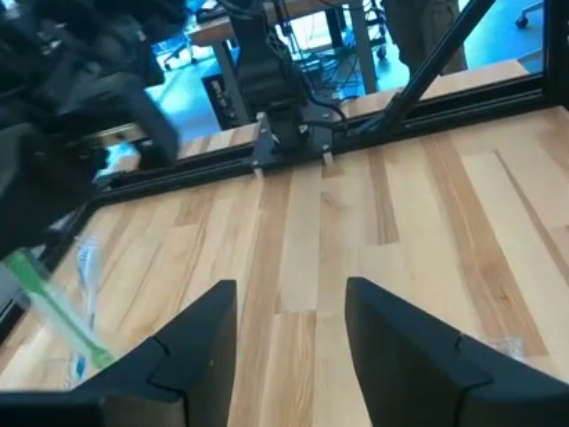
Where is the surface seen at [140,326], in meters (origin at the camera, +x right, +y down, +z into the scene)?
(-0.162, 0.127, 0.493)

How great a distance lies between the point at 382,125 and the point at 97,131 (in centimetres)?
48.2

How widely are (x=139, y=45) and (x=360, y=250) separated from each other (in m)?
0.30

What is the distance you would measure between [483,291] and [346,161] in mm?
295

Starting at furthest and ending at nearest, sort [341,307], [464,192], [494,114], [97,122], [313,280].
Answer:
[494,114]
[464,192]
[313,280]
[341,307]
[97,122]

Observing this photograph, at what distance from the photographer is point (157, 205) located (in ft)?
2.32

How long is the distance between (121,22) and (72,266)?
44.0 cm

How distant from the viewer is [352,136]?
65.6 centimetres

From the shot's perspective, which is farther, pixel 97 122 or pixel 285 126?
pixel 285 126

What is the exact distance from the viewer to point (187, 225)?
63.3 centimetres

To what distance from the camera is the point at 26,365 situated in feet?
1.61

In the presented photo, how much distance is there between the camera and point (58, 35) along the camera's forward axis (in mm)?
252

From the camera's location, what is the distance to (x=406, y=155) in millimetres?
611

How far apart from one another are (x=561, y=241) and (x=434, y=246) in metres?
0.11

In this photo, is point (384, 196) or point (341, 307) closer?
point (341, 307)

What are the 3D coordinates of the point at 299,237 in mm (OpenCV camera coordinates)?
(17, 29, 538)

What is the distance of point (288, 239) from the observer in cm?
54.2

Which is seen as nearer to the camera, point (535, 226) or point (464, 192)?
point (535, 226)

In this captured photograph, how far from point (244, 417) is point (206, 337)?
329 millimetres

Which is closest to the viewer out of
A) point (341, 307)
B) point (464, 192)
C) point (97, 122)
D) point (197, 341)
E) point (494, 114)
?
point (197, 341)

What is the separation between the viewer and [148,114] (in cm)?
21.7

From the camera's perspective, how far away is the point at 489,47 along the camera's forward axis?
2.80 meters

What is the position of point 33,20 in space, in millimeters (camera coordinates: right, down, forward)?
(-137, -106, 234)
